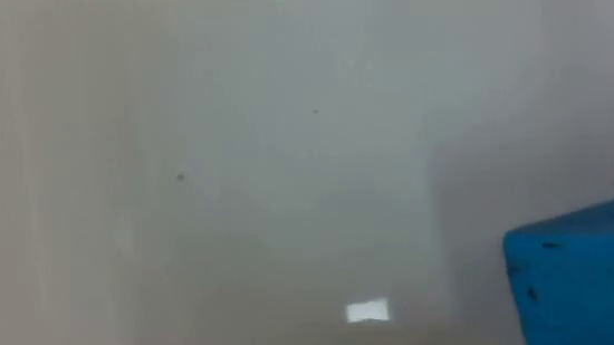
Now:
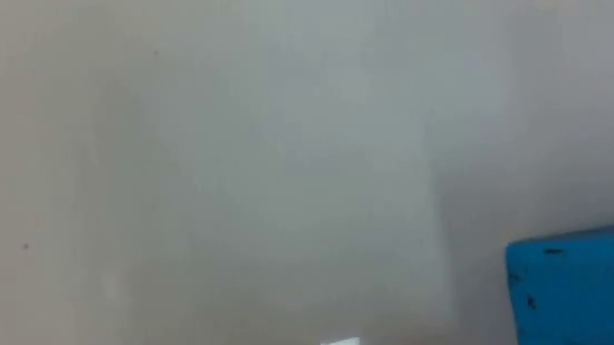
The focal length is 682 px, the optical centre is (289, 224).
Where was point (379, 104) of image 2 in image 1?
out of view
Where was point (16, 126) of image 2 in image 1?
[298, 5]
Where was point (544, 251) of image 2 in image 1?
moved
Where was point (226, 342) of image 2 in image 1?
[472, 223]
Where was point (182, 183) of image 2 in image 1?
[440, 71]
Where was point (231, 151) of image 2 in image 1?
[484, 44]
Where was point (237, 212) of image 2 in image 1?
[486, 103]
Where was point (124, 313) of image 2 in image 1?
[385, 188]
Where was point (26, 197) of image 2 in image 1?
[305, 72]
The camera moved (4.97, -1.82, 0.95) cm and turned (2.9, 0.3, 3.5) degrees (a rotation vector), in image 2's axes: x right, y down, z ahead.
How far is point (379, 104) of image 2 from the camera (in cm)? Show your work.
Match in image 1: out of view, so can't triangulate
Depth ≈ 14.5 cm
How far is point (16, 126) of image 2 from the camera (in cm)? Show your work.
Match in image 1: (298, 5)
Lens distortion: small
With the camera's turn undone = (298, 5) rotated by (-2.9, -0.3, -3.5) degrees = (282, 42)
Parallax in x = 282 − 16 = 266 px
Pixels from centre = 282 − 289 = -7 px
Depth = (focal length × move right − pixels from centre × move ahead) / parallax = (682 × 4.97 − (-7) × 0.95) / 266 = (3389.54 − (-6.65)) / 266 = 3396.19 / 266 = 12.8 cm
